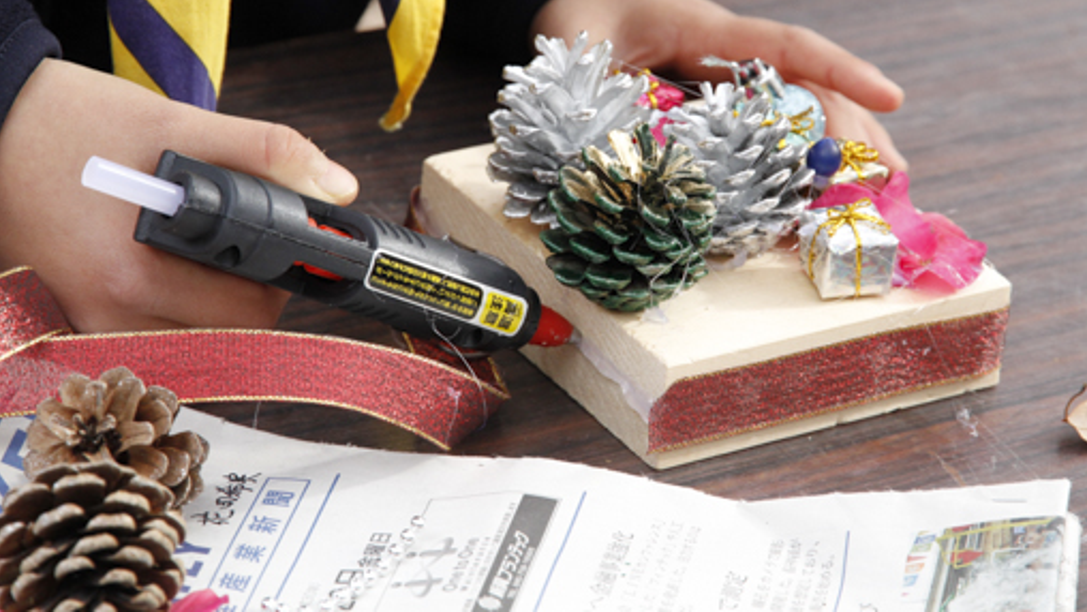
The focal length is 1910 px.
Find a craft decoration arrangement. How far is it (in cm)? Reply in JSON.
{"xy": [702, 182], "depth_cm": 51.3}
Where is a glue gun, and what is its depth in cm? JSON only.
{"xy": [330, 255], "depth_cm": 50.3}
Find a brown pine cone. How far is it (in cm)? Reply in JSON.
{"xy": [116, 431], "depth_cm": 46.2}
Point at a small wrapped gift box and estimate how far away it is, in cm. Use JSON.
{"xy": [848, 251], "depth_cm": 52.4}
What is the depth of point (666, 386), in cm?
50.0
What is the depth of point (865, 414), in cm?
53.0
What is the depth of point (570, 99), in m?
0.55
